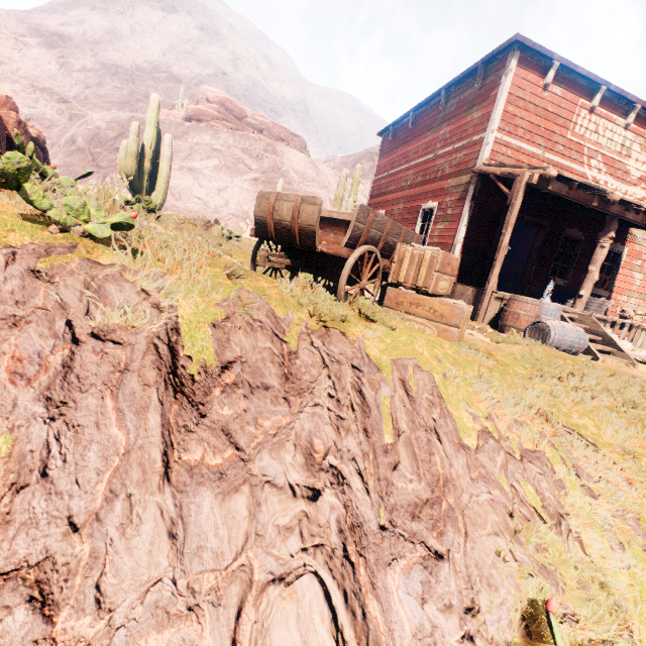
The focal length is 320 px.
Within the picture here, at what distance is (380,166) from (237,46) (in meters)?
89.2

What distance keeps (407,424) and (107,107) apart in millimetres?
79397

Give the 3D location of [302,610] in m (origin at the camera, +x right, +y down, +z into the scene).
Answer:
(-0.09, 1.30, 1.46)

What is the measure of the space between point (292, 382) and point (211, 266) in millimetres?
1205

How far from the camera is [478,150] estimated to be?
900 cm

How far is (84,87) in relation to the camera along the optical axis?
60.6 meters

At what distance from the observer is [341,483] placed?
1.87 meters

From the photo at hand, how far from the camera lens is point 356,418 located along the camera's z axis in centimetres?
221

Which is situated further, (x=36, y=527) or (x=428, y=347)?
(x=428, y=347)

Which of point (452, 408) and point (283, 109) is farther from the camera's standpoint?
point (283, 109)

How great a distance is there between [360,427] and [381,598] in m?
0.88

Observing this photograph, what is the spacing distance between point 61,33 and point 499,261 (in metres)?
96.0

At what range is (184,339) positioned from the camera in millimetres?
1774

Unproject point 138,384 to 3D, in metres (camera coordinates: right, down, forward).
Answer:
(-0.89, 0.29, 1.56)

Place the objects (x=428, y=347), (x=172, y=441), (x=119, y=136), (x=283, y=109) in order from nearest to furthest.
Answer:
1. (x=172, y=441)
2. (x=428, y=347)
3. (x=119, y=136)
4. (x=283, y=109)

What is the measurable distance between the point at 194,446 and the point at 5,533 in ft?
2.23

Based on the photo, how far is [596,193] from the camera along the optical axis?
7.73 metres

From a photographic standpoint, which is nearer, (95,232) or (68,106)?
(95,232)

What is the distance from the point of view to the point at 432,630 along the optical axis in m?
1.72

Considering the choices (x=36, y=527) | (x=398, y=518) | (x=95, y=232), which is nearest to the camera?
(x=36, y=527)

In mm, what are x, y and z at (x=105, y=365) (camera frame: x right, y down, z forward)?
(-1007, 199, 1495)

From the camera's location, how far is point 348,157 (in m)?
59.8

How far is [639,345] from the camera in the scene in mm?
9508
